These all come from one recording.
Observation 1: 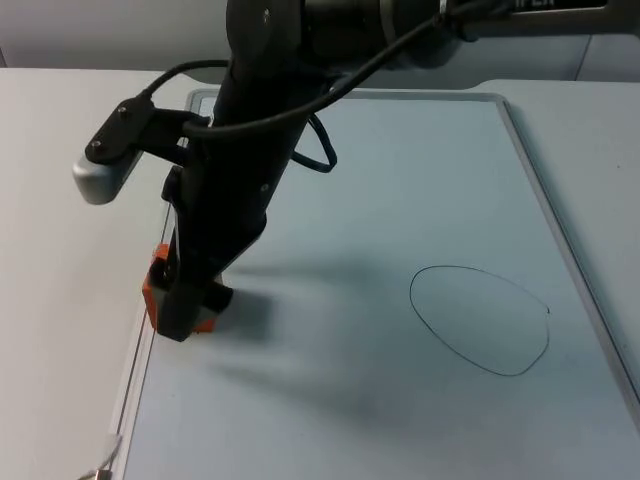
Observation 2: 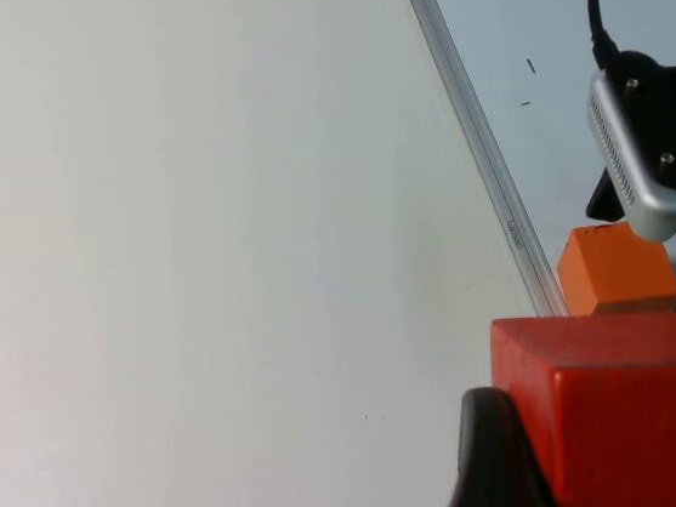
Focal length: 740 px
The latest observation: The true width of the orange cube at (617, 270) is 6.9 cm.
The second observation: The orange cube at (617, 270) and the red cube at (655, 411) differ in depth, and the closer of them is the red cube.
